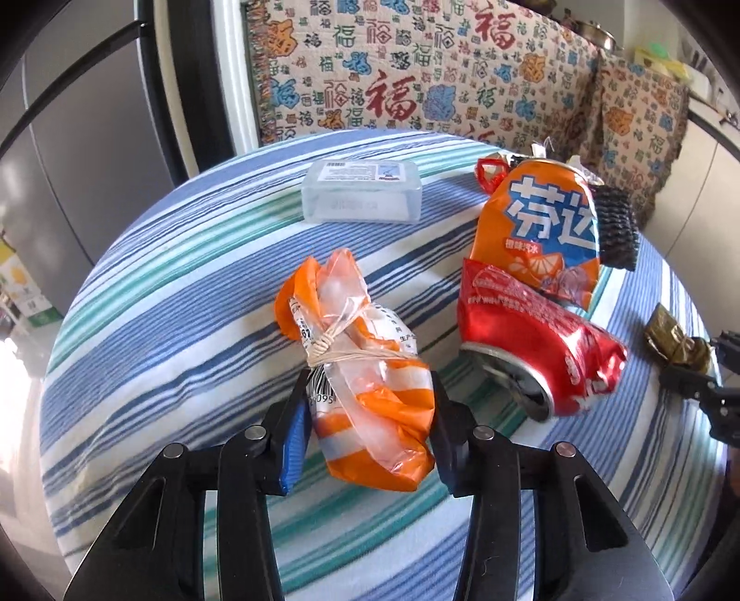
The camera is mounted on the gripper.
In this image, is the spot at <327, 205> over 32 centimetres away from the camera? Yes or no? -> no
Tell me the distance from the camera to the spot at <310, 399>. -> 9.2 centimetres from the camera.
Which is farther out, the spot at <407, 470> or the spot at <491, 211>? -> Farther: the spot at <491, 211>
